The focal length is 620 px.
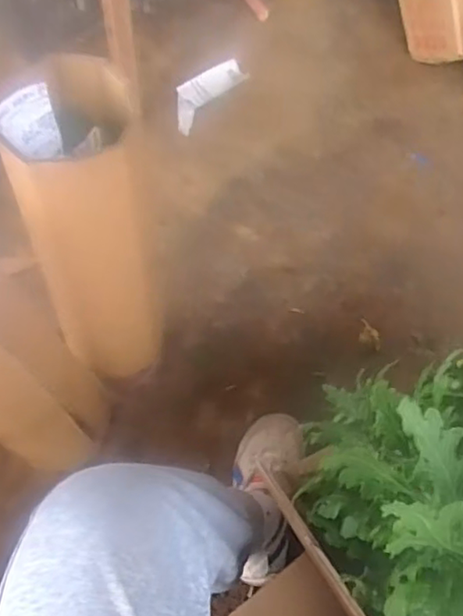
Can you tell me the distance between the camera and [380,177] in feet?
3.970

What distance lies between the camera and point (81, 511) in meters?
0.381

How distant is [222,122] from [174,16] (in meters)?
0.376

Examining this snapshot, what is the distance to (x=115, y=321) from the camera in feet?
2.759

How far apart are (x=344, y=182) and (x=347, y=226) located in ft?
0.308

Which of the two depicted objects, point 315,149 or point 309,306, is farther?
point 315,149

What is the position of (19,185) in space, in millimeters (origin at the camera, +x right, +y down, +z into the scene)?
(-206, -115, 637)

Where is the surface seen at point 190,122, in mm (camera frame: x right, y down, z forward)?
(-78, -352, 1285)

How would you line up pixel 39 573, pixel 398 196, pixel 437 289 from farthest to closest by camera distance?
pixel 398 196 > pixel 437 289 > pixel 39 573

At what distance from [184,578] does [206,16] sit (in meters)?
1.370

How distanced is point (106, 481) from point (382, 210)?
0.900 metres

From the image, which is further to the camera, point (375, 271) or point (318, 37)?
point (318, 37)

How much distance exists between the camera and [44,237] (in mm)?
698

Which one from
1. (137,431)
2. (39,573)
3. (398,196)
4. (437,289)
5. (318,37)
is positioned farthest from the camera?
(318,37)

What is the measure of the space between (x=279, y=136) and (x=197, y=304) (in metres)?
0.405

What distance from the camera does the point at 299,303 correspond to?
105.9 cm

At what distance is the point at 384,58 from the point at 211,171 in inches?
18.18

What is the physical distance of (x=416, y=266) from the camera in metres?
1.095

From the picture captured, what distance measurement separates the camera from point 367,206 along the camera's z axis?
3.881 ft

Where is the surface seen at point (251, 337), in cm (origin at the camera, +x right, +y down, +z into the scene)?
(3.2, 5.1, 101.3)

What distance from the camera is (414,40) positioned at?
1.350 meters

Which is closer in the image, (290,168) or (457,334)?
(457,334)

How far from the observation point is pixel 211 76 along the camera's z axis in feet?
4.369
